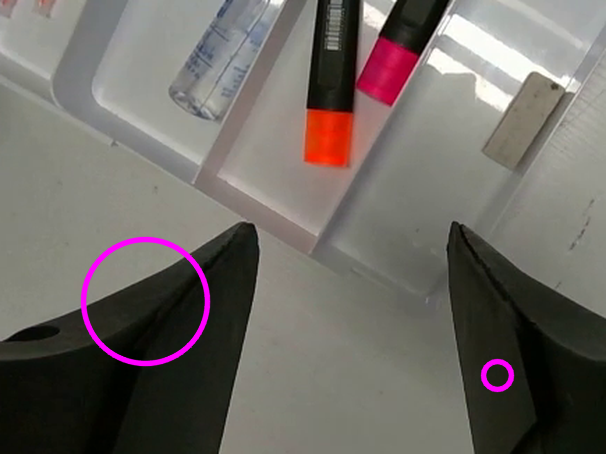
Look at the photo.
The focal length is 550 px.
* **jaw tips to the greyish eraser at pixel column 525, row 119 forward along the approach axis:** 14cm
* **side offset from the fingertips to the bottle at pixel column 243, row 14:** 7cm to the left
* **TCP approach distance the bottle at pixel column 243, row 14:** 18cm
